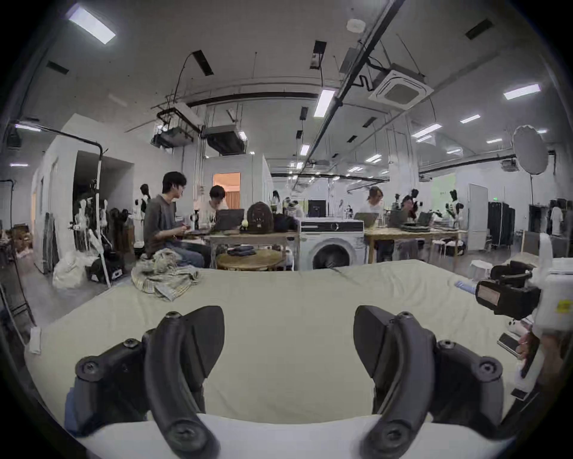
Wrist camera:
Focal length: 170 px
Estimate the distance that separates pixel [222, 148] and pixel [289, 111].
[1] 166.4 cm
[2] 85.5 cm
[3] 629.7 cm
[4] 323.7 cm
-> [4]
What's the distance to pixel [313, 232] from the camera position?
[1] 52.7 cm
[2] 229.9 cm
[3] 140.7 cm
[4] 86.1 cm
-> [3]
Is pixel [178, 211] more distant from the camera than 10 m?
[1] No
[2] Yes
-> [1]
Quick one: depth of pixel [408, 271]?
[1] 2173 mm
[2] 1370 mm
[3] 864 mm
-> [3]
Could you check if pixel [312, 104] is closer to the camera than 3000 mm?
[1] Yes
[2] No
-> [2]
